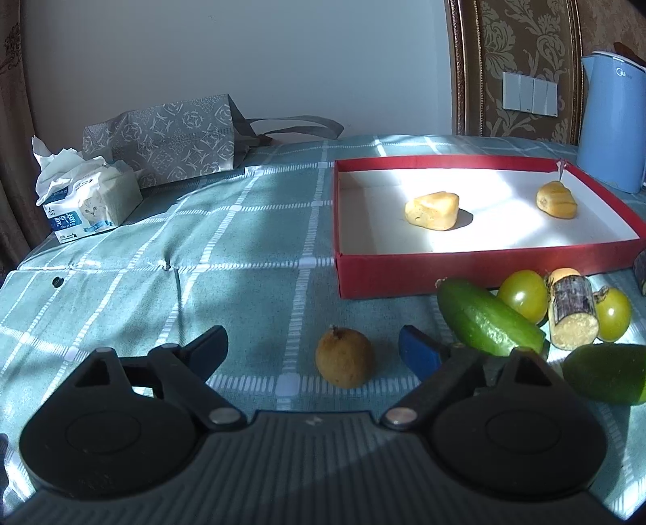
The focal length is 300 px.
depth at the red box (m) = 0.169
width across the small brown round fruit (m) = 0.030
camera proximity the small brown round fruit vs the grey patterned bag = small brown round fruit
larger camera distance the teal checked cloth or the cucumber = teal checked cloth
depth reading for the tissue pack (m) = 0.304
